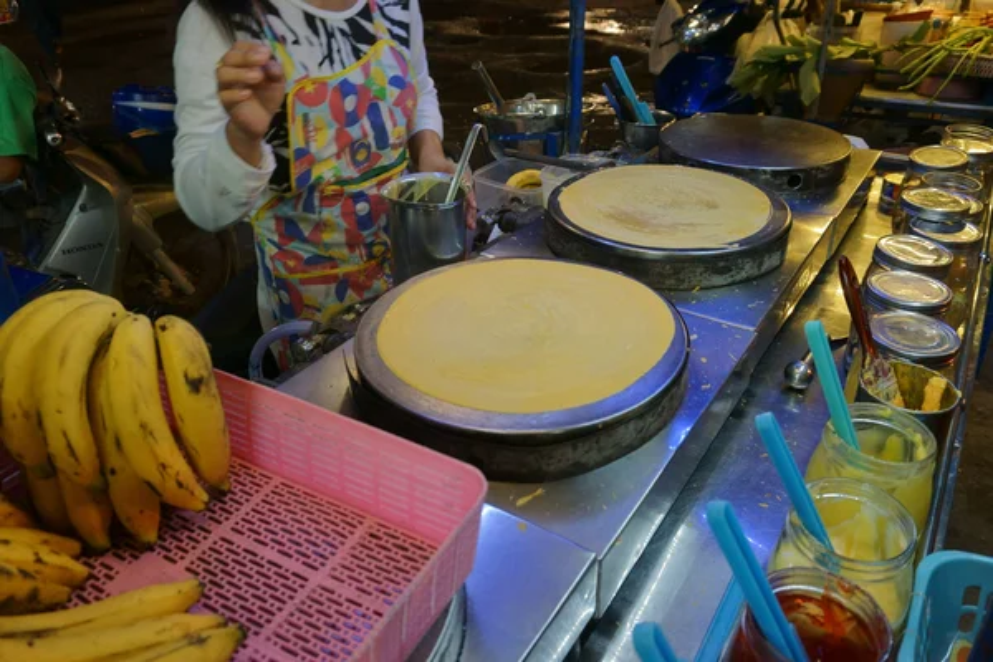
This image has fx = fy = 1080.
### Pixel (406,212) is less than 300 centimetres from camera, true?
A. Yes
B. No
A

### Distance of the blue spoon in jar located at (791,477) from the lens?
A. 89.9 centimetres
B. 60.8 centimetres
C. 41.2 centimetres
A

### Which is closer: the stainless steel cup located at (424,224), the banana located at (146,416)?
A. the stainless steel cup
B. the banana
B

### Checking: how far is pixel (636,394) from my camera right now?
A. 23.3 centimetres
B. 228.8 centimetres
C. 106.9 centimetres
D. 49.9 centimetres
C

### I'm checking: pixel (490,282) further than 90 centimetres from the camera?
A. Yes
B. No
A

